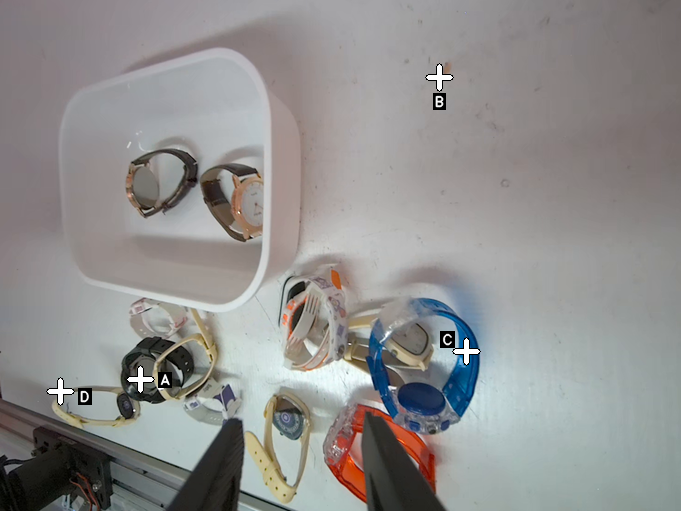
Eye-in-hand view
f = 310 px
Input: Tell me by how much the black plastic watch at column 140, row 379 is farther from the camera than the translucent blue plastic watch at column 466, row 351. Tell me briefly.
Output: Looks like 10.0 cm.
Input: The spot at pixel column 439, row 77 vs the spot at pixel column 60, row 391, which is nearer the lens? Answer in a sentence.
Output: That would be the spot at pixel column 439, row 77.
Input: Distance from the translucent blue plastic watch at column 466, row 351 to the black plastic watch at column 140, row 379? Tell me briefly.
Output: Somewhere around 31.8 cm.
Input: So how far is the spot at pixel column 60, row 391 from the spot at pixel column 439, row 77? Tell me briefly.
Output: Close to 61.2 cm.
